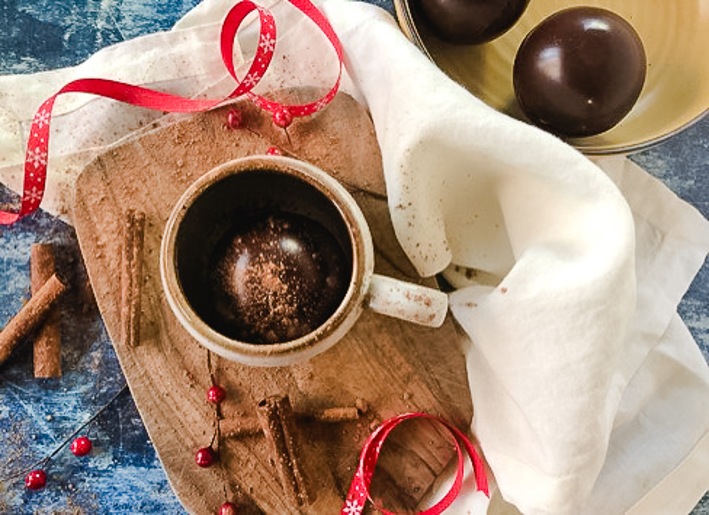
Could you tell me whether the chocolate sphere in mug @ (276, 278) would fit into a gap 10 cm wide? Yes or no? Yes
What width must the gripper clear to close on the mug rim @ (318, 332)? 9 cm
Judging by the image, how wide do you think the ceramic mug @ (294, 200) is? 9 cm
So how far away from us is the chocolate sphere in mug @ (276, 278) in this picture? 58 cm
